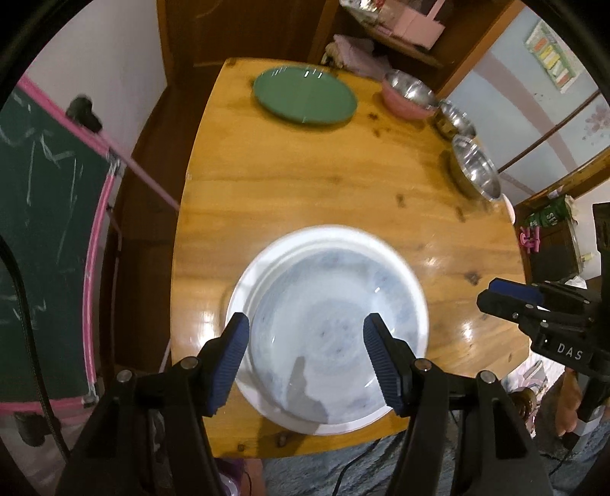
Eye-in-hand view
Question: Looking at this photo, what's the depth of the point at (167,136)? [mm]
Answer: about 984 millimeters

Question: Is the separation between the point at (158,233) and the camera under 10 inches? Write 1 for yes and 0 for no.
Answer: 0

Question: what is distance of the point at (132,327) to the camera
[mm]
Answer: about 734 millimeters

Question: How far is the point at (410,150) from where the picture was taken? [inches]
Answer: about 13.9 inches

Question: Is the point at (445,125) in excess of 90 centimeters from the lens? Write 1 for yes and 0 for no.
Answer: 0

